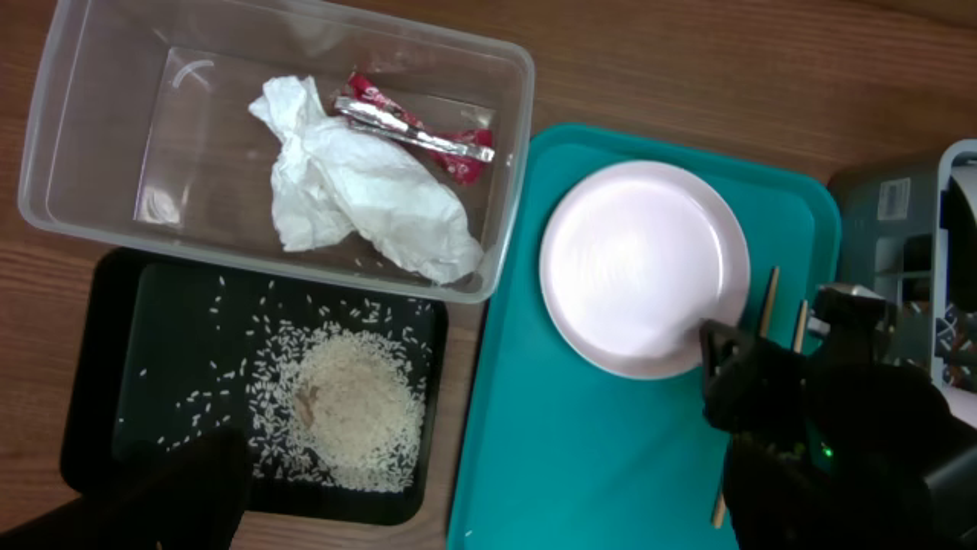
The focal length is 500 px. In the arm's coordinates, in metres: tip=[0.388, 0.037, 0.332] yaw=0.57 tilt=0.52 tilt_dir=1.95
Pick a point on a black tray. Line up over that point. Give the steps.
Black tray: pixel (110, 384)
Going straight down, the gripper lands at: (448, 337)
Gap right in the picture ≈ -0.271 m
Gap up in the picture ≈ -0.037 m
Picture right, in the arm's axes = (cos(yaw), sin(yaw)) = (cos(0.57), sin(0.57)) = (0.842, 0.540)
Picture up, in the arm's axes = (-sin(yaw), cos(yaw)) = (-0.540, 0.842)
Move = gap right × picture right + gap up × picture up = -0.271 × (0.842, 0.540) + (-0.037) × (-0.540, 0.842) = (-0.208, -0.177) m
Target = tip + move = (0.388, 0.037) + (-0.208, -0.177) = (0.180, -0.140) m
Length of the move = √((-0.208)² + (-0.177)²) = 0.273 m
Lined up before the move (within 0.02 m)? 0.273 ≥ 0.02, so no
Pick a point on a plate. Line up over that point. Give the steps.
Plate: pixel (643, 254)
Going straight down, the gripper lands at: (448, 337)
Gap right in the picture ≈ 0.173 m
Gap up in the picture ≈ 0.074 m
Picture right, in the arm's axes = (cos(yaw), sin(yaw)) = (cos(0.57), sin(0.57)) = (0.842, 0.540)
Picture up, in the arm's axes = (-sin(yaw), cos(yaw)) = (-0.540, 0.842)
Move = gap right × picture right + gap up × picture up = 0.173 × (0.842, 0.540) + 0.074 × (-0.540, 0.842) = (0.106, 0.156) m
Target = tip + move = (0.388, 0.037) + (0.106, 0.156) = (0.494, 0.193) m
Length of the move = √(0.106² + 0.156²) = 0.189 m
Lined up before the move (within 0.02 m)? 0.189 ≥ 0.02, so no
